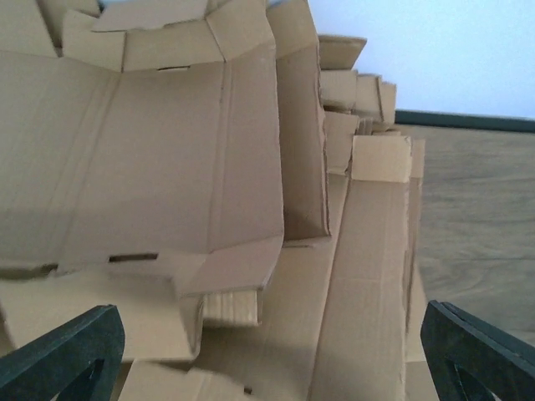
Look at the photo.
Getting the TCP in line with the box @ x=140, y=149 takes 9.5 cm left and 0.8 cm up.
